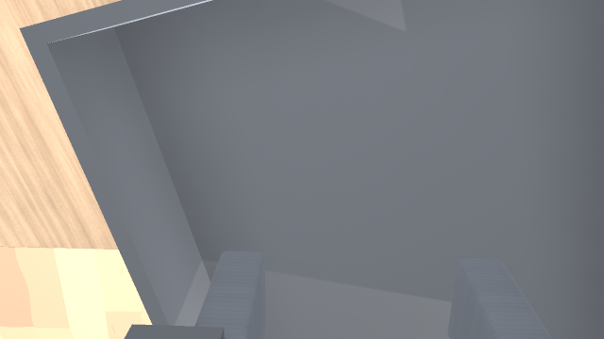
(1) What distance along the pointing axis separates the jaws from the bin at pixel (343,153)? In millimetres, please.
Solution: Approx. 110 millimeters.
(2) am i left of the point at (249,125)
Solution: No
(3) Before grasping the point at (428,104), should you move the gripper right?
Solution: Yes
